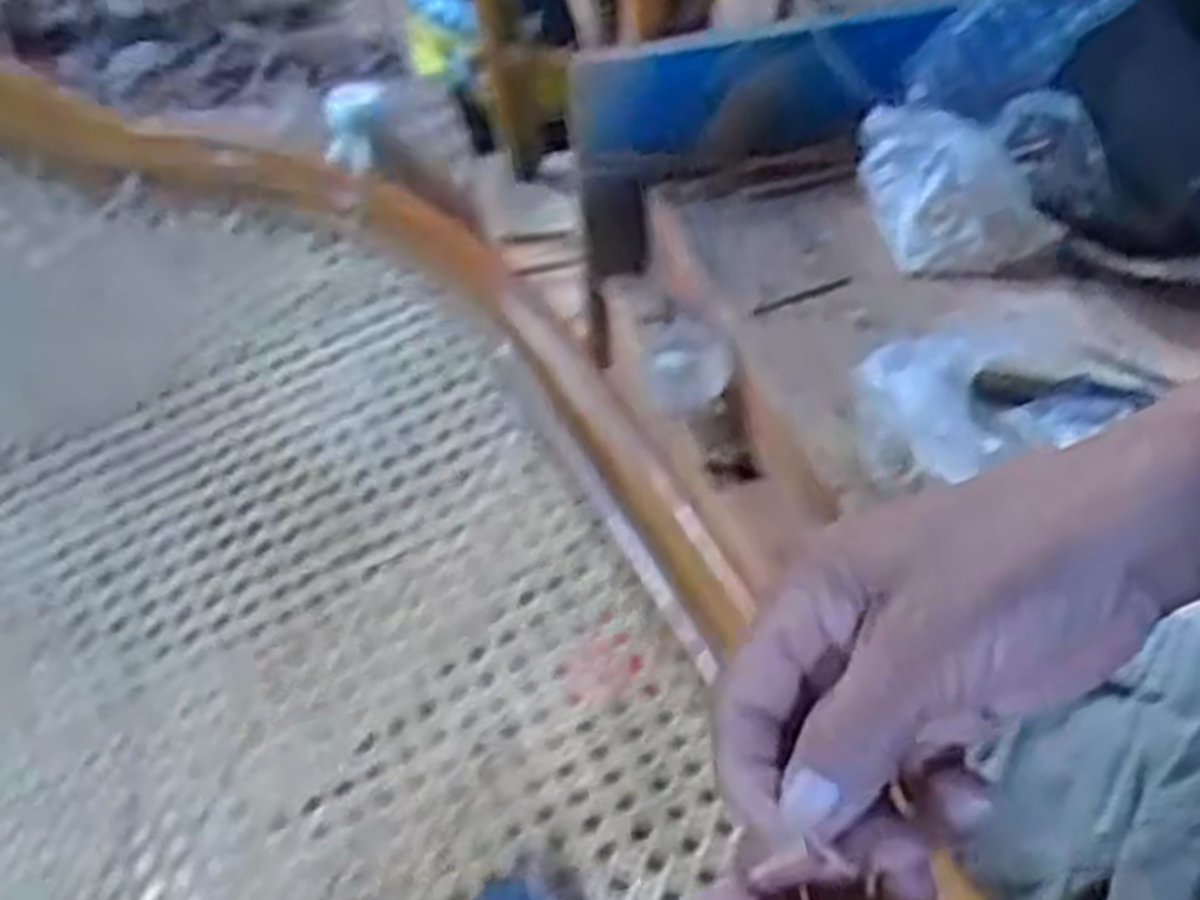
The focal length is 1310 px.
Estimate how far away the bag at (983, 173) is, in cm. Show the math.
Edge pixels: (860, 182), (1109, 182)
True size ≈ 15.5 cm
Apparent size = 1109 - 860 = 249 px
Depth = focal length × true size / apparent size = 1310 × 15.5 / 249 = 81.5 cm
